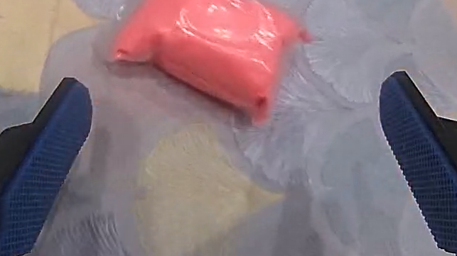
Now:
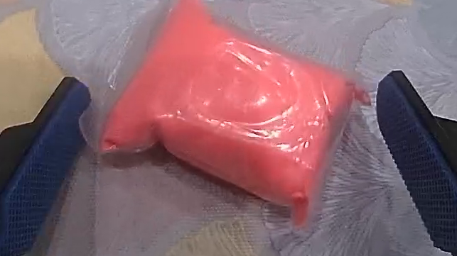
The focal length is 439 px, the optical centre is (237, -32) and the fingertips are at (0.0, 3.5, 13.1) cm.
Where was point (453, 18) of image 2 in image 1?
out of view
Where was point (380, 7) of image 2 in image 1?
out of view
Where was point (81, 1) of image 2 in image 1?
out of view
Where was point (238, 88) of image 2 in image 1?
[218, 19]
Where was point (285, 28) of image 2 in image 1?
out of view
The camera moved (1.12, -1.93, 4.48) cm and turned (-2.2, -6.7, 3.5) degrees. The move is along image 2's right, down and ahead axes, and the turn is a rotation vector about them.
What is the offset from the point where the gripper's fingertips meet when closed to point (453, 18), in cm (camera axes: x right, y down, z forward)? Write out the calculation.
In image 1: out of view, so can't triangulate
Depth by eye ≈ 16.0 cm
Right of the camera ≈ 8.6 cm
Down from the camera ≈ 2.0 cm
Offset = (right, down, depth) - fingertips = (8.6, 2.0, 16.0) - (0.0, 3.5, 13.1) = (8.6, -1.5, 2.9) cm
If I closed now, would that point be between the fingertips? no
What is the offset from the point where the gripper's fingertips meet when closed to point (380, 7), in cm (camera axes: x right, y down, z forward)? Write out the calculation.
In image 1: out of view, so can't triangulate
Depth by eye ≈ 15.7 cm
Right of the camera ≈ 5.3 cm
Down from the camera ≈ 1.4 cm
Offset = (right, down, depth) - fingertips = (5.3, 1.4, 15.7) - (0.0, 3.5, 13.1) = (5.3, -2.1, 2.6) cm
If I closed now, would that point be between the fingertips? no
